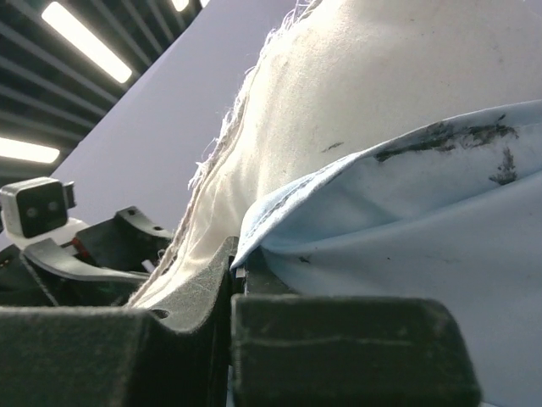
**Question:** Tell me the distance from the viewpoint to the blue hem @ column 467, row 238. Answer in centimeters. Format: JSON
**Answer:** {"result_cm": 12.2}

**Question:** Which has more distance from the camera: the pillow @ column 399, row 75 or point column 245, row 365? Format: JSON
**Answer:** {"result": "pillow @ column 399, row 75"}

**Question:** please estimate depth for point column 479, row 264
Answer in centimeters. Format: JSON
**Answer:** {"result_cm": 12.3}

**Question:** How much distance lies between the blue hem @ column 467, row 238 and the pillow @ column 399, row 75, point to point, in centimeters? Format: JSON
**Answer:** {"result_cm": 6.0}

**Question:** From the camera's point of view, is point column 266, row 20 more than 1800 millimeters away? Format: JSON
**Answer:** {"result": false}

